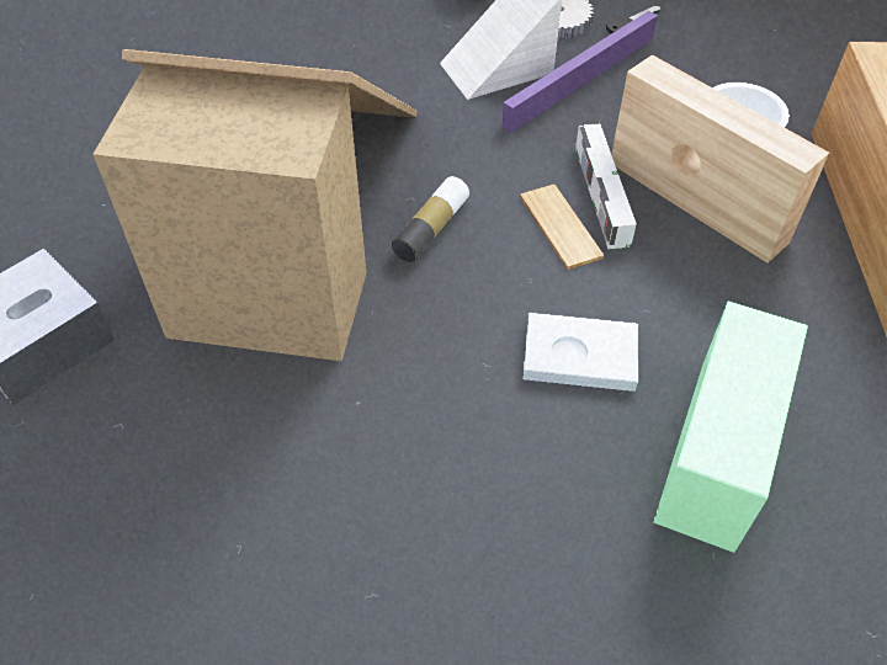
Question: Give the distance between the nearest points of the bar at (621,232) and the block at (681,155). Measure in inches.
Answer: 0.2

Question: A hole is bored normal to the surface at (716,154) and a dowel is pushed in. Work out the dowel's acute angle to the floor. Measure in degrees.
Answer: 0

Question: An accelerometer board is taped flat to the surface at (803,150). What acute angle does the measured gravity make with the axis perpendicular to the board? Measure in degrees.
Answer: 0

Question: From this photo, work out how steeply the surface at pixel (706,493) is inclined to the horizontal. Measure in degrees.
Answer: 90

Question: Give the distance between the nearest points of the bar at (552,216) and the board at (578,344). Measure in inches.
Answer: 1.7

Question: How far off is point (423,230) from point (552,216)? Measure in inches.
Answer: 3.4

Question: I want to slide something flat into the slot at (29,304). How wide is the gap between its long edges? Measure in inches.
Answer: 0.5

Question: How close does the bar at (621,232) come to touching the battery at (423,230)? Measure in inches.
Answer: 3.2

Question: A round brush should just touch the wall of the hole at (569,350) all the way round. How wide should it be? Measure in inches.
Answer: 0.8

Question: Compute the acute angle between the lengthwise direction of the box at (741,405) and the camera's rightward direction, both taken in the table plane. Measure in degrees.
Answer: 67

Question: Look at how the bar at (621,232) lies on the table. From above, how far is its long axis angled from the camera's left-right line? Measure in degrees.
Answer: 83

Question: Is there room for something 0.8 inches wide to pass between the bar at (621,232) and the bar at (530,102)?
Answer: yes

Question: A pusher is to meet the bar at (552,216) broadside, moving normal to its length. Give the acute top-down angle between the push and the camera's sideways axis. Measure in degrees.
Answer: 22

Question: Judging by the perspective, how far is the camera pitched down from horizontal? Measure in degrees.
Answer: 52

